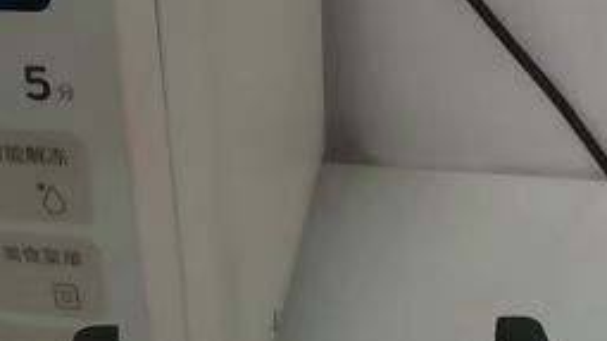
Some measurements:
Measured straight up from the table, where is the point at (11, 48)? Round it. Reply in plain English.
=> Its height is 8 inches.
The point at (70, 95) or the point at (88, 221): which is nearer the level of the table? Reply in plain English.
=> The point at (88, 221) is lower.
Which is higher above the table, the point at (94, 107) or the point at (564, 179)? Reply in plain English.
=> It's the point at (94, 107).
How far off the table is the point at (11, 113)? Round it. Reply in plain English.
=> It's 7 inches up.
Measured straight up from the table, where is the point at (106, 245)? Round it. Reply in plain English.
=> Its height is 6 inches.
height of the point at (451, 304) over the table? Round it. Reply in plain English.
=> Its height is 0 inches.
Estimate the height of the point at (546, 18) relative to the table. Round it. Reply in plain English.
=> It's 4 inches up.
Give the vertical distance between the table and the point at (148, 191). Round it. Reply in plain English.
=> It's 6 inches up.
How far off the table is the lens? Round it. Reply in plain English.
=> The camera is at 11 inches.
